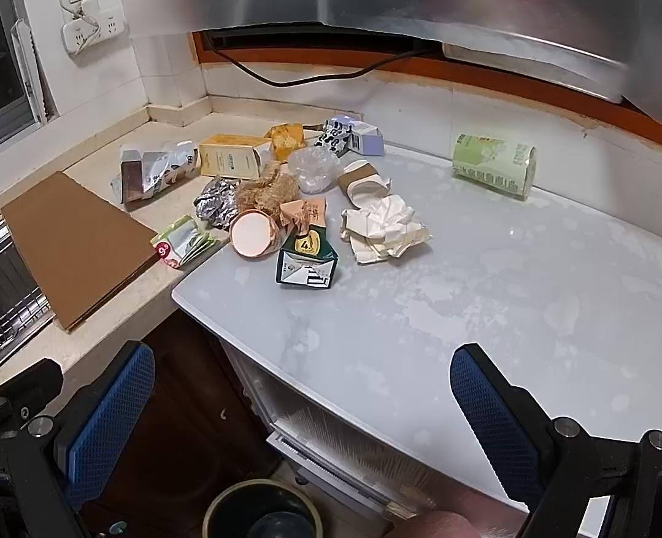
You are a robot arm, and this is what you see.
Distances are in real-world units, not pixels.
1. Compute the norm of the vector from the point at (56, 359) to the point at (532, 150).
61.0 centimeters
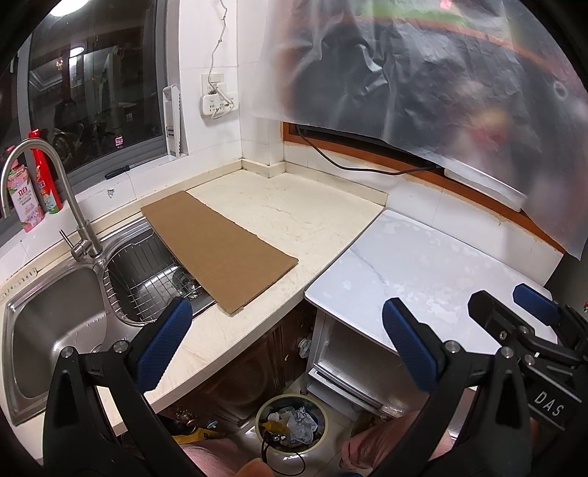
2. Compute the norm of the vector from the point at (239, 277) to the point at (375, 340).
26.0 centimeters
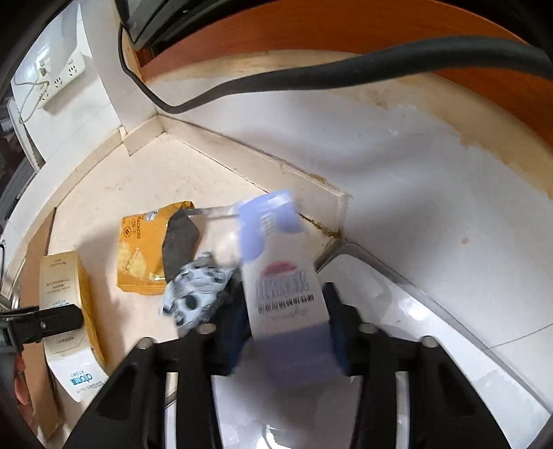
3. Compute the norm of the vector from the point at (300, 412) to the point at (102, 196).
38.0 centimeters
